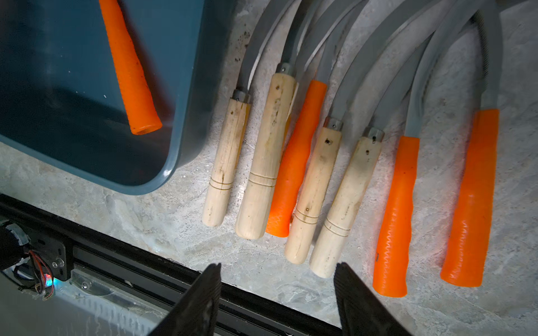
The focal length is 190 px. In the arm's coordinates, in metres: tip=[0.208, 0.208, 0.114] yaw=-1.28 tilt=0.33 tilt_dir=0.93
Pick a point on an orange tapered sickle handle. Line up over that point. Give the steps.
Orange tapered sickle handle: pixel (144, 121)
Where the gripper would land: (294, 203)
Gap right in the picture ≈ -0.149 m
Gap up in the picture ≈ 0.072 m
Picture right, in the arm's axes = (cos(yaw), sin(yaw)) = (cos(-1.28), sin(-1.28)) = (0.287, -0.958)
Picture up, in the arm's axes = (-sin(yaw), cos(yaw)) = (0.958, 0.287)
Move = gap right × picture right + gap up × picture up = -0.149 × (0.287, -0.958) + 0.072 × (0.958, 0.287) = (0.026, 0.163) m
Goal = tip + move = (0.208, 0.208) + (0.026, 0.163) = (0.234, 0.371) m
Length of the move = √(0.026² + 0.163²) = 0.165 m
Lined up before moving (within 0.02 m)? 0.165 ≥ 0.02, so no
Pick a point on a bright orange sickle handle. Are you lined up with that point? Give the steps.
Bright orange sickle handle: pixel (462, 271)
Where the gripper would land: (294, 203)
Gap right in the picture ≈ 0.148 m
Gap up in the picture ≈ -0.046 m
Picture right, in the arm's axes = (cos(yaw), sin(yaw)) = (cos(-1.28), sin(-1.28)) = (0.287, -0.958)
Picture up, in the arm's axes = (-sin(yaw), cos(yaw)) = (0.958, 0.287)
Move = gap right × picture right + gap up × picture up = 0.148 × (0.287, -0.958) + (-0.046) × (0.958, 0.287) = (-0.002, -0.155) m
Goal = tip + move = (0.208, 0.208) + (-0.002, -0.155) = (0.206, 0.053) m
Length of the move = √((-0.002)² + (-0.155)²) = 0.155 m
Lined up (within 0.02 m)? 0.155 ≥ 0.02, so no
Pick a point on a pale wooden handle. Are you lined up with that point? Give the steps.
Pale wooden handle: pixel (344, 208)
Where the gripper would land: (294, 203)
Gap right in the picture ≈ 0.045 m
Gap up in the picture ≈ 0.003 m
Picture right, in the arm's axes = (cos(yaw), sin(yaw)) = (cos(-1.28), sin(-1.28)) = (0.287, -0.958)
Picture up, in the arm's axes = (-sin(yaw), cos(yaw)) = (0.958, 0.287)
Move = gap right × picture right + gap up × picture up = 0.045 × (0.287, -0.958) + 0.003 × (0.958, 0.287) = (0.016, -0.042) m
Goal = tip + move = (0.208, 0.208) + (0.016, -0.042) = (0.224, 0.166) m
Length of the move = √(0.016² + (-0.042)²) = 0.045 m
Lined up (within 0.02 m)? 0.045 ≥ 0.02, so no
